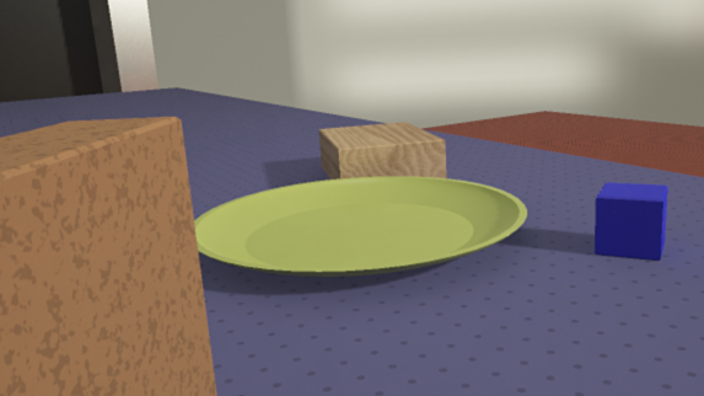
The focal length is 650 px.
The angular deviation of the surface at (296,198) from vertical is 66°.
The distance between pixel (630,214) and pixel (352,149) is 199 millimeters.
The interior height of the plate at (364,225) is 11 millimeters.
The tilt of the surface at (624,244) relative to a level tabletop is 90°.
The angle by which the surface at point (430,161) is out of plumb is 0°.
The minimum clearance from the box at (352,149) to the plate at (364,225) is 10 millimeters.
